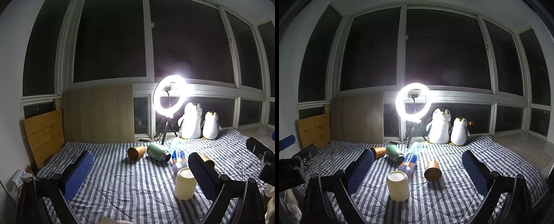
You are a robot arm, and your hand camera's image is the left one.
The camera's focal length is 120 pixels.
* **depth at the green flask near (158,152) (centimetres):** 55
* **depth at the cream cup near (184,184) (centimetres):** 28
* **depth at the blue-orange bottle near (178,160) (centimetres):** 44
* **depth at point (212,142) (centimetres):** 68
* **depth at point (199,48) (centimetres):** 83
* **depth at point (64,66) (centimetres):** 79
